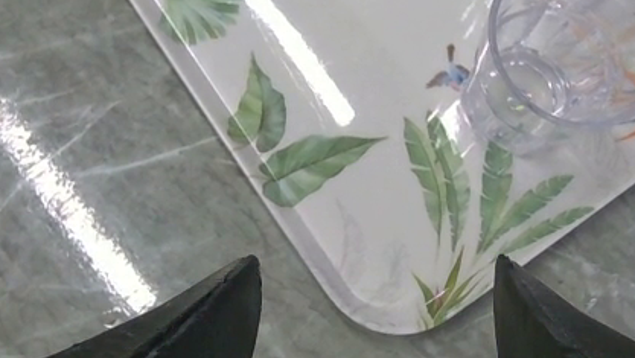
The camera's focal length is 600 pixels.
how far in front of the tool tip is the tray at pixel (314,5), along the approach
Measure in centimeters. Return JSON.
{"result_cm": 22.9}
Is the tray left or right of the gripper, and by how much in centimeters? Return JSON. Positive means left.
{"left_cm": 4.4}
